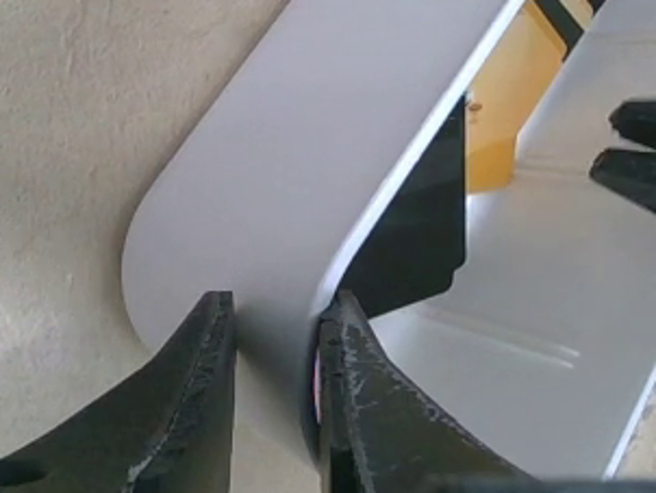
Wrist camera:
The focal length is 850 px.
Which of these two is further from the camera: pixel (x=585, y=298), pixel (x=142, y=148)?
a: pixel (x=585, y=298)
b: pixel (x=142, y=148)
a
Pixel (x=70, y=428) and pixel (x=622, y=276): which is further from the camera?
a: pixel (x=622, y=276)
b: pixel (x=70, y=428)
a
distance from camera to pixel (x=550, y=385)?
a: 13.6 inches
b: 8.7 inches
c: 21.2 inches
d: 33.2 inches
b
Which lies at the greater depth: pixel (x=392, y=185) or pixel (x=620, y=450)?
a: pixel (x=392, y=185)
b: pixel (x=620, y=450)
b
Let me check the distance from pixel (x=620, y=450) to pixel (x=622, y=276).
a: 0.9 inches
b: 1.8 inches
b
